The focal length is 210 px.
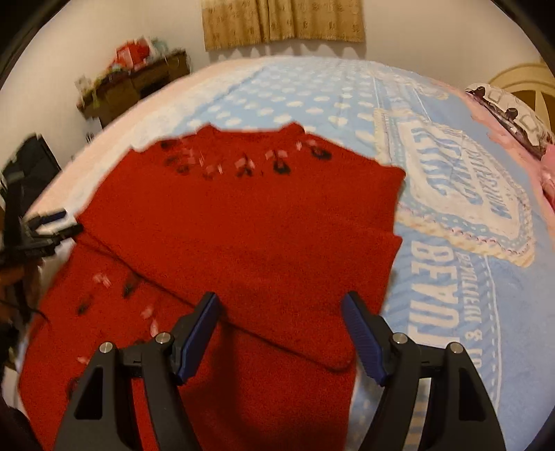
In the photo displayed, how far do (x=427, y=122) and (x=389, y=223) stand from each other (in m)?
0.318

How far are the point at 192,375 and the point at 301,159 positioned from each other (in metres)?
0.223

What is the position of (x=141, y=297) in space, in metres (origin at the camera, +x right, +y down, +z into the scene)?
(-0.108, 0.046, 0.136)

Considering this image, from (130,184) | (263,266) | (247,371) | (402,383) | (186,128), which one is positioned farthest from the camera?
(186,128)

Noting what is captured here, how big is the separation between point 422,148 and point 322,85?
1.058ft

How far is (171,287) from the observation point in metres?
0.133

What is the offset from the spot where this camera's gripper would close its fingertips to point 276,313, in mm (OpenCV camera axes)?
(-3, 5, -15)

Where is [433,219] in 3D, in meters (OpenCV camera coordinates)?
(0.153, -0.019, 0.172)

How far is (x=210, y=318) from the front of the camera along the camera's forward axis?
0.095 m

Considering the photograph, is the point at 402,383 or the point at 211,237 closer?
the point at 402,383

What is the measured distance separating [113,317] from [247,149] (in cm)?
24.1

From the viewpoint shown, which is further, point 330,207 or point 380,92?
point 380,92

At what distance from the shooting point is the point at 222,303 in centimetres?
12.2

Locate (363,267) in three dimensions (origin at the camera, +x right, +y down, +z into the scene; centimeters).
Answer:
(5.2, 1.8, 12.4)

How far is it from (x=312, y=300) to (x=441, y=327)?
0.325 feet

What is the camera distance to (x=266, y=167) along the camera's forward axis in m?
0.226

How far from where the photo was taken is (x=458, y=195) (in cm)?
18.7

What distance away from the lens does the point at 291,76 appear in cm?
50.0

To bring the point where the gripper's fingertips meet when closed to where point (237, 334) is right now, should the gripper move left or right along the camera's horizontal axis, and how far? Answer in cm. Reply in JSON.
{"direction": "left", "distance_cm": 2.6}

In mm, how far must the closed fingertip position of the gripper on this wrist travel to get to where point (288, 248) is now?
32

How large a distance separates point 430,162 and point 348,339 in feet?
0.856

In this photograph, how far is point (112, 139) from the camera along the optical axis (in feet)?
1.391

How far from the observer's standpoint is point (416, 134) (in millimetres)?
264

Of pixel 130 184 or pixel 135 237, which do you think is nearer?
pixel 135 237

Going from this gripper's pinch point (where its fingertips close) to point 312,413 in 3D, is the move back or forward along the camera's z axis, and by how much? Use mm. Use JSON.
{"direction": "back", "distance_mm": 47}

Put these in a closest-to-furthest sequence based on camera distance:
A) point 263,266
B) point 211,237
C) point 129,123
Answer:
point 263,266 → point 211,237 → point 129,123

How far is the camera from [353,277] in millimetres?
122
